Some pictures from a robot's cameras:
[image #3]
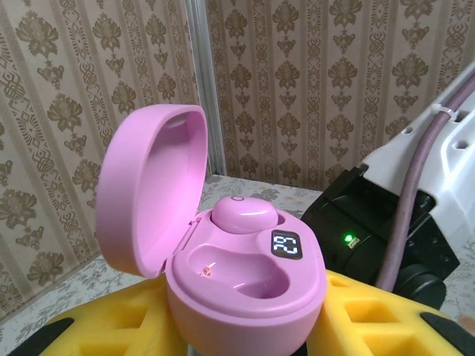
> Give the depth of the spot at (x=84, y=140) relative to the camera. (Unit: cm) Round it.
The depth is 60 centimetres.
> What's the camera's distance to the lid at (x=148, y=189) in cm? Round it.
I'd say 8 centimetres.
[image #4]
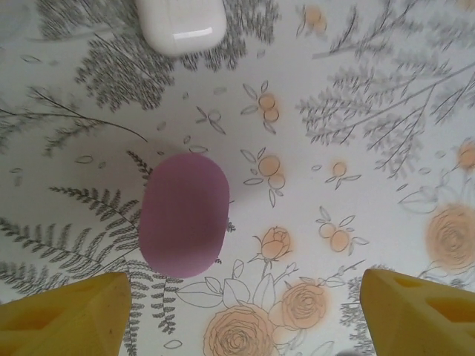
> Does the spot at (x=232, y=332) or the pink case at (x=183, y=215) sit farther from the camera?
the spot at (x=232, y=332)
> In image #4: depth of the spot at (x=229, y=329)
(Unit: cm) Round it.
16 centimetres from the camera.
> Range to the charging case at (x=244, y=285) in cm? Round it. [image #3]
It's roughly 7 centimetres from the lens.
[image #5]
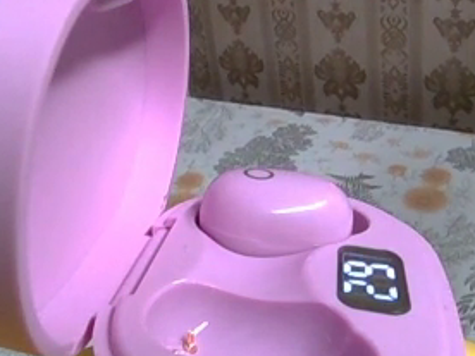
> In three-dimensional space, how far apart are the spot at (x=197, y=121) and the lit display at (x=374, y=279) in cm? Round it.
I get 75 centimetres.
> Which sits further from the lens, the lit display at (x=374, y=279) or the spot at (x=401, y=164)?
The spot at (x=401, y=164), by depth.
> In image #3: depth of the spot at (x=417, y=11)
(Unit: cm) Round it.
Somewhere near 57 centimetres.
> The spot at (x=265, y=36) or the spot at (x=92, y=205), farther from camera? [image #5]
The spot at (x=265, y=36) is the more distant one.
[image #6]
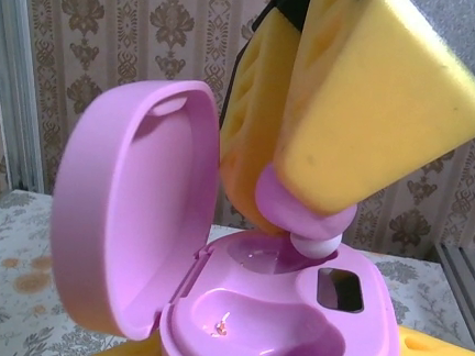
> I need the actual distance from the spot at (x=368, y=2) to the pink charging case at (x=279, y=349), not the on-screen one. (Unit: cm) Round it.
That's roughly 6 centimetres.
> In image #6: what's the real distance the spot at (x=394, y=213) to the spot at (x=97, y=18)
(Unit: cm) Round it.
The distance is about 56 centimetres.
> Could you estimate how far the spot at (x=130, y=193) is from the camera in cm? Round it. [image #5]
The camera is 10 centimetres from the spot at (x=130, y=193).
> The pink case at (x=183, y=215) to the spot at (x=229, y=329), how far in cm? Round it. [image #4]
Around 8 centimetres, point to point.
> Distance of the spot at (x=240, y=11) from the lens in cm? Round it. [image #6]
Estimated at 63 centimetres.
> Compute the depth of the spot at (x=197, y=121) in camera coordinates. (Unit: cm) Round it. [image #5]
82 centimetres from the camera.
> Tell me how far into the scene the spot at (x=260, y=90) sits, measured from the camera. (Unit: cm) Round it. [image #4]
Roughly 17 centimetres from the viewpoint.
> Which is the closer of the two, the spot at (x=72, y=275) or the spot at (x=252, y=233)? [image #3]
The spot at (x=252, y=233) is closest.
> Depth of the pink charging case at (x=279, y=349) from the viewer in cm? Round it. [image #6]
Looks like 7 centimetres.
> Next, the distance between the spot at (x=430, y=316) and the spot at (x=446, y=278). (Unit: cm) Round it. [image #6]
11 centimetres or so.
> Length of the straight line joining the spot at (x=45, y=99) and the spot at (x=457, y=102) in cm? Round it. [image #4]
About 25 centimetres, straight-line.
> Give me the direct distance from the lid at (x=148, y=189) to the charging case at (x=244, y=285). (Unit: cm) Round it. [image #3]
My estimate is 3 centimetres.
